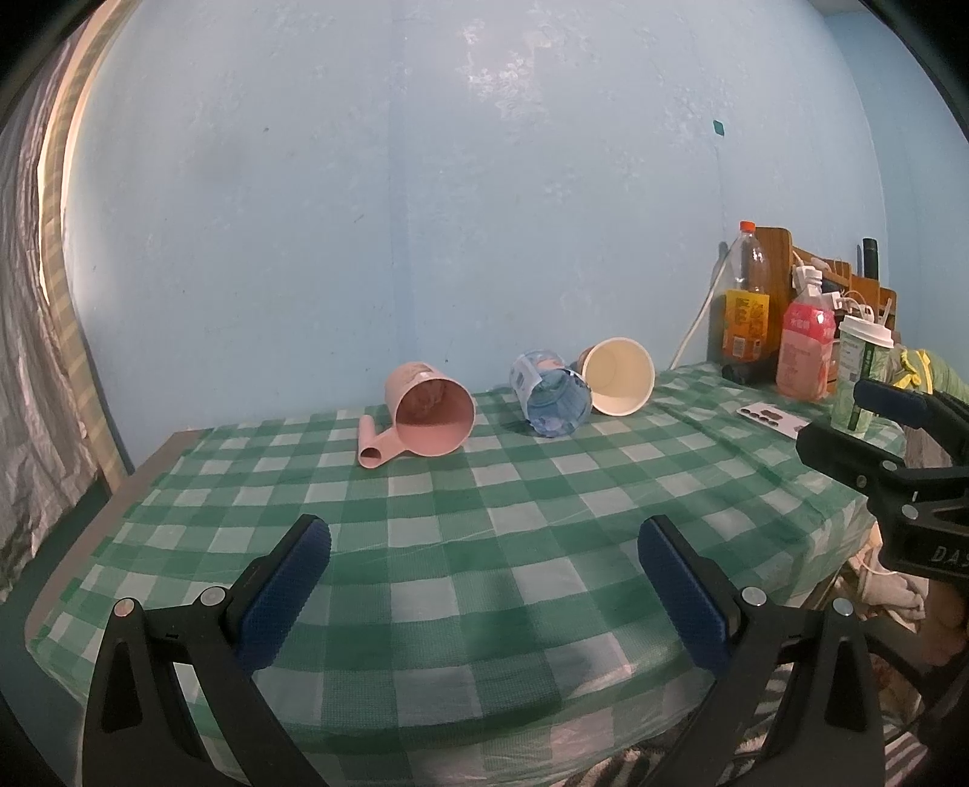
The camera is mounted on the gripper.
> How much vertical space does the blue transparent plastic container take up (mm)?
65
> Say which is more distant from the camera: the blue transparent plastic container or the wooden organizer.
wooden organizer
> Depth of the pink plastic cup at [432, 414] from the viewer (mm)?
391
